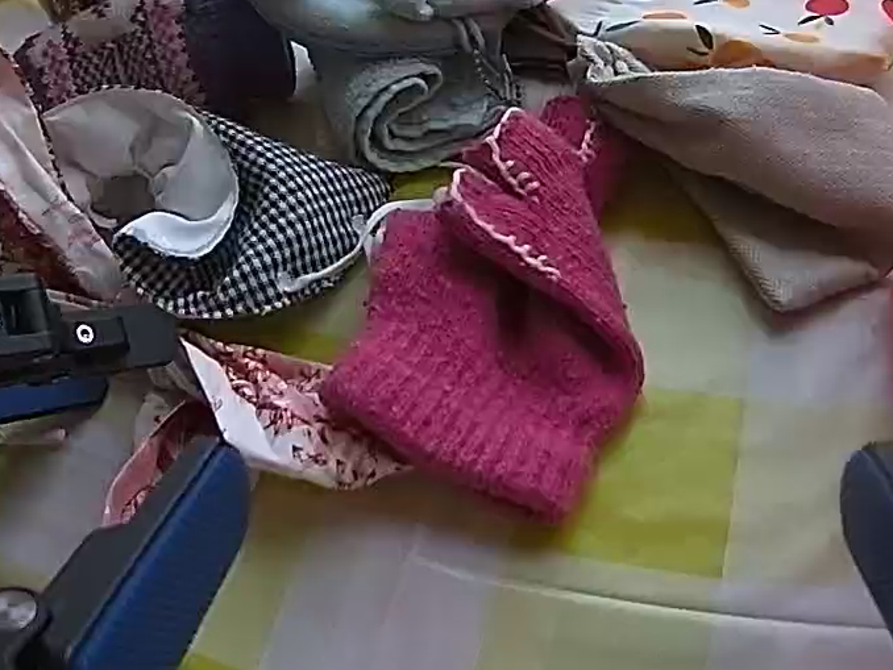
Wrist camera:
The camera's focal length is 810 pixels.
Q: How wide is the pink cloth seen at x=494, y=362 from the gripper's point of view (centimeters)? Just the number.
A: 8.0
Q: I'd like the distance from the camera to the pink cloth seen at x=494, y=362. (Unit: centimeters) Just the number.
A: 22.5
